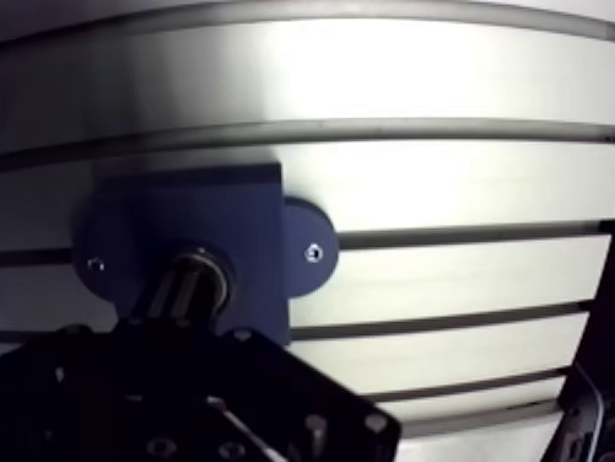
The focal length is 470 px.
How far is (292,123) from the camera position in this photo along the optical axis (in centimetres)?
19.0

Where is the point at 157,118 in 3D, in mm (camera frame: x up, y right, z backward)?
(45, -59, -179)

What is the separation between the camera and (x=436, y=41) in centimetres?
17.4

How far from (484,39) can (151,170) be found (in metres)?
0.149

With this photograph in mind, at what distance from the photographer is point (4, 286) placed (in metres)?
0.207

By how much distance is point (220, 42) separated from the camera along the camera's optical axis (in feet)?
0.553

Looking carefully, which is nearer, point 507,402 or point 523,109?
point 523,109

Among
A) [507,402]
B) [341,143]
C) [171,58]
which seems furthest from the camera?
[507,402]

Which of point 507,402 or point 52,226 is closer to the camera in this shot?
point 52,226

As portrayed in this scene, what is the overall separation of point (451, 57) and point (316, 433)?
0.497ft

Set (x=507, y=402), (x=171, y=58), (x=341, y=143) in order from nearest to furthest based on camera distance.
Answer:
1. (x=171, y=58)
2. (x=341, y=143)
3. (x=507, y=402)

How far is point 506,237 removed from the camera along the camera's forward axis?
0.217m

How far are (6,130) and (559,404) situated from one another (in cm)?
35.3

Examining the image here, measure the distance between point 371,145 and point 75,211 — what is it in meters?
0.133

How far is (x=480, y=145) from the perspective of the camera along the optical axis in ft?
0.636

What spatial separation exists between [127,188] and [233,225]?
45 mm

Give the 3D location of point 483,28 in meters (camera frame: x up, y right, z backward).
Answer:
(0.083, 0.074, -0.172)

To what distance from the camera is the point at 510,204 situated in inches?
8.13

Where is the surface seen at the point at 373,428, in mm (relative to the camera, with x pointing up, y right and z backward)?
(-42, 15, -94)

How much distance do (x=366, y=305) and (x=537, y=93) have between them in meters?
0.127

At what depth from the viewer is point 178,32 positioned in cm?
16.5

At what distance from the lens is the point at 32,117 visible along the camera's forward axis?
6.79 inches
